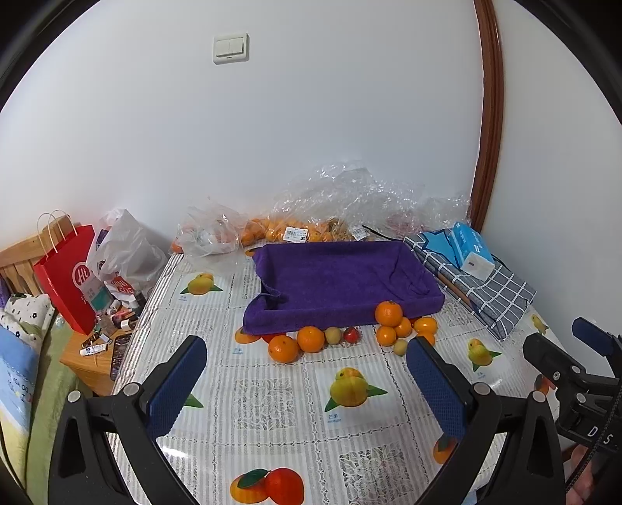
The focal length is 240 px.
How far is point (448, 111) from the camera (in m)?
0.514
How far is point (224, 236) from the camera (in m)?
0.461
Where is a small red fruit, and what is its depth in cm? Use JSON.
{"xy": [350, 335], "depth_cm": 34.6}
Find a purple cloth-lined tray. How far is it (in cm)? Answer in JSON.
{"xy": [322, 284], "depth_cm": 45.9}
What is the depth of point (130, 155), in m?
0.486
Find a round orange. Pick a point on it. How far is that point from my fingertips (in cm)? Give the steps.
Where the fingertips would meet: pixel (306, 331), depth ≈ 13.1 cm
Round orange: pixel (387, 314), depth ≈ 33.6 cm
Forward = object depth - fingertip depth = 33.6 - 13.1 = 20.5 cm
Right of the fingertips ≈ 12.0 cm
Down from the fingertips ≈ 3.2 cm
Straight-line distance = sqrt(forward^2 + right^2 + down^2) = sqrt(20.5^2 + 12.0^2 + 3.2^2) = 24.0 cm
